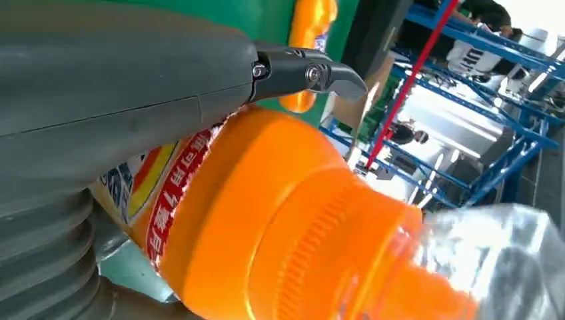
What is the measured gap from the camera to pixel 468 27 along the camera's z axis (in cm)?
183.4

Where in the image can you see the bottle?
(266,220)
